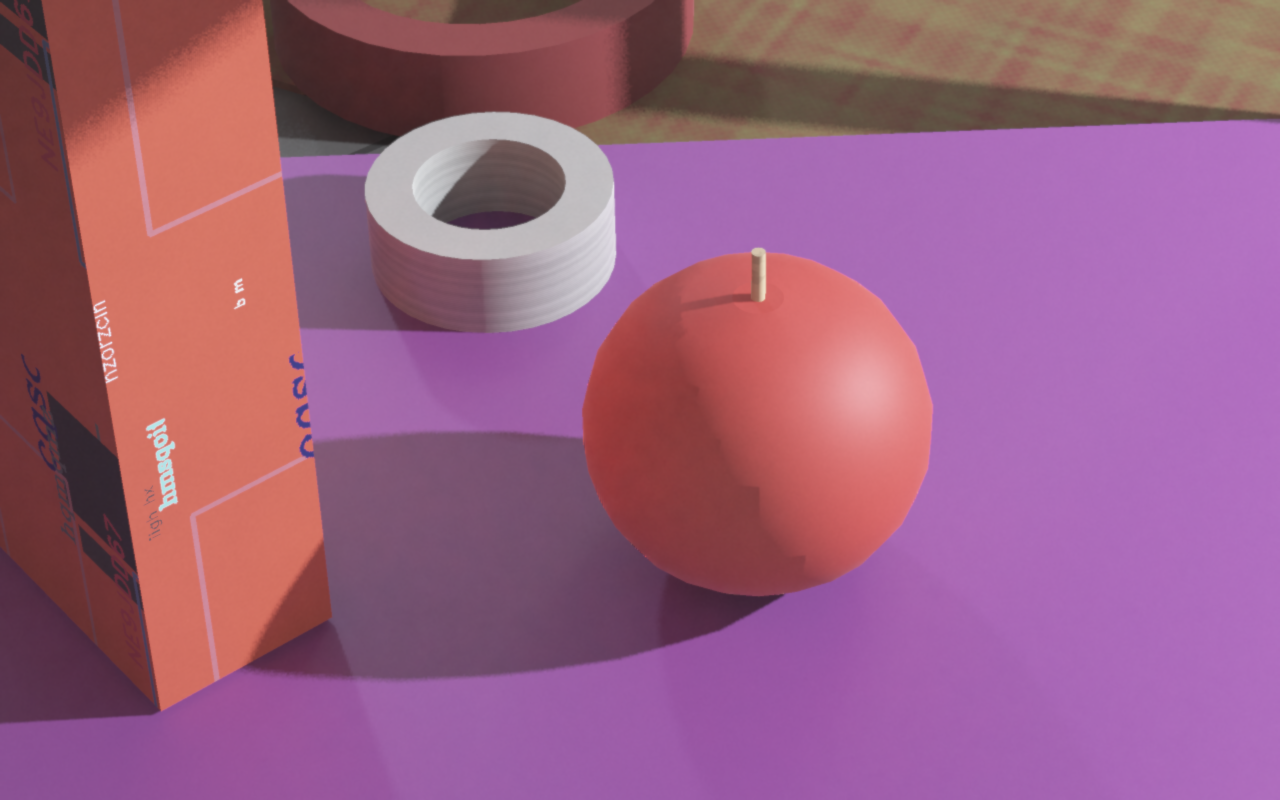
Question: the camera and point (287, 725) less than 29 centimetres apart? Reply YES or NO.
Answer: NO

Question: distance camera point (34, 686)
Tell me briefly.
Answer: Close to 56.1 centimetres.

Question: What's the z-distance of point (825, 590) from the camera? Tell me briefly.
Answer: 57.7 centimetres.

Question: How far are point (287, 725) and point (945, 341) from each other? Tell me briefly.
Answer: Looks like 16.4 centimetres.

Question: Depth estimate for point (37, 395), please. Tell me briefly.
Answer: Close to 53.4 centimetres.

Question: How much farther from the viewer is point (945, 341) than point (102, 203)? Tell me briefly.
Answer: 14.7 centimetres behind.

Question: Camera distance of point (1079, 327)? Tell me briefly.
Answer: Point (1079, 327) sits about 63.5 centimetres away.

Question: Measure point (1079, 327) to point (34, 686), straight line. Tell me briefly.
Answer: About 22.3 centimetres.

